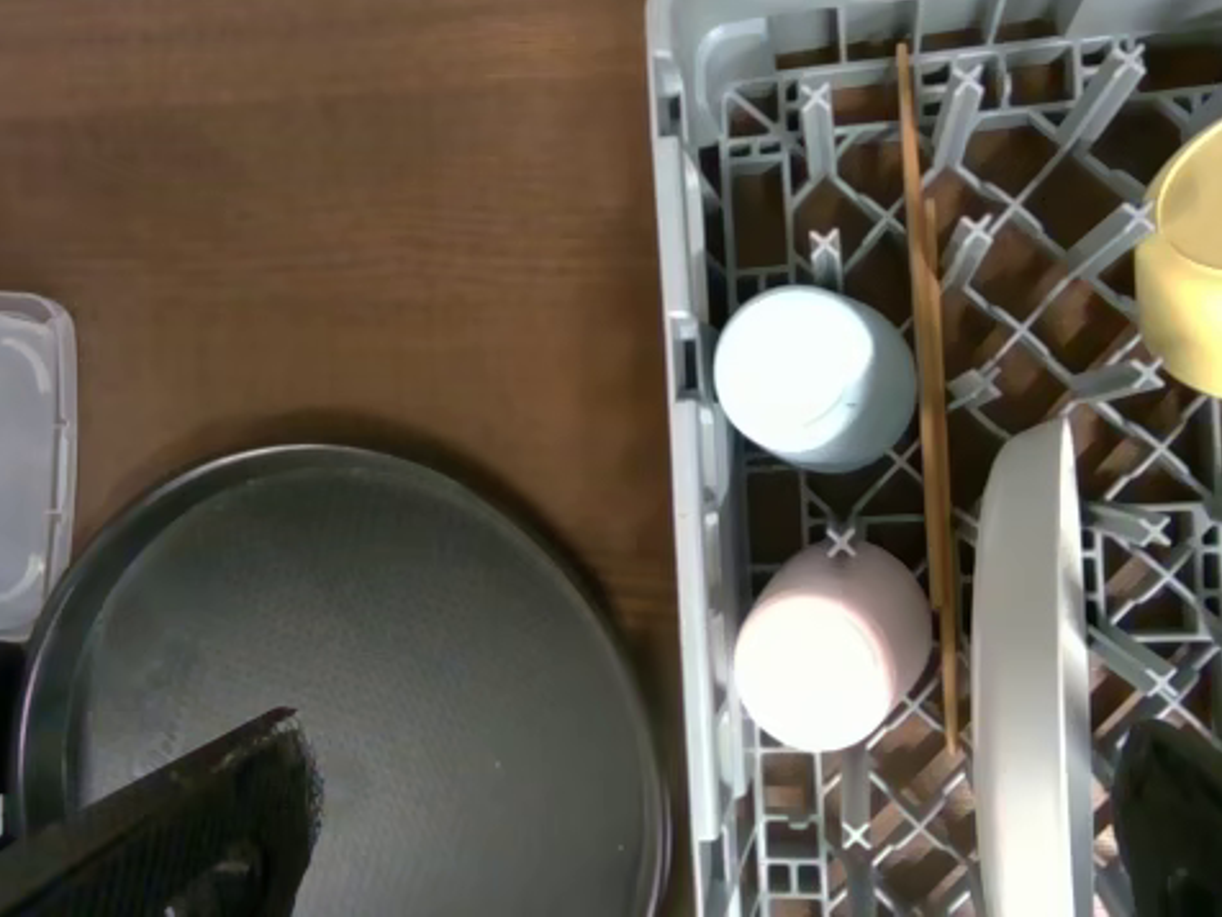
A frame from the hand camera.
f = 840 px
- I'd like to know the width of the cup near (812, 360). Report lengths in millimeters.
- 60 mm.
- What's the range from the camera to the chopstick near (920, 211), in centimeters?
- 36.0 cm.
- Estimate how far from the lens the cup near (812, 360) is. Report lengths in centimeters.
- 28.8 cm.
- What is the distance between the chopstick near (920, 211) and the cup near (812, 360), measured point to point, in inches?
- 4.6 in.
